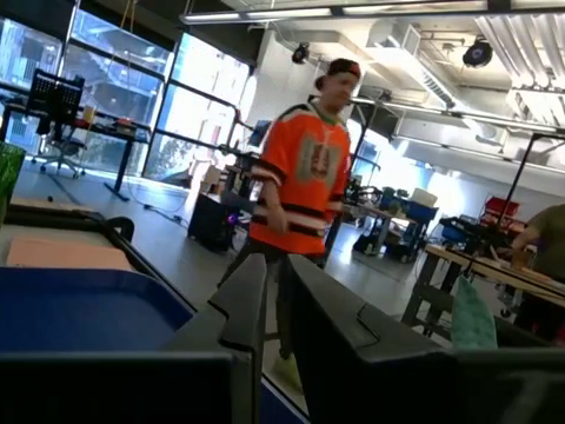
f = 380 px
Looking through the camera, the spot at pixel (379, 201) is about 4.61 metres away.
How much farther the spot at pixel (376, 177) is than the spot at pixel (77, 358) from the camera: 5.27 metres.
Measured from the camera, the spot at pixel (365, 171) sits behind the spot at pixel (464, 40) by 0.96 metres.
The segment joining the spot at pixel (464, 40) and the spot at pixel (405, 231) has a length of 2.24 metres.
